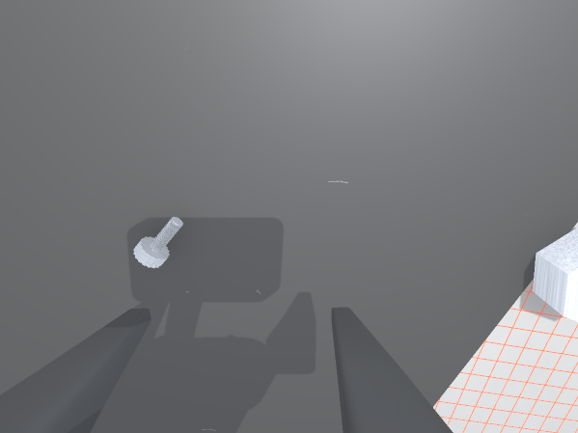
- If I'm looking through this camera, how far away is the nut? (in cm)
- 14.3 centimetres.
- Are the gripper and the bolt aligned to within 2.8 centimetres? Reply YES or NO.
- NO.
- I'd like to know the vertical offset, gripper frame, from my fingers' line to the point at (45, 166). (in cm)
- Up by 4.3 centimetres.
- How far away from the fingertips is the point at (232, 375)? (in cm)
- 9.0 centimetres.
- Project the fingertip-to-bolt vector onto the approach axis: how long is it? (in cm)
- 3.5 centimetres.
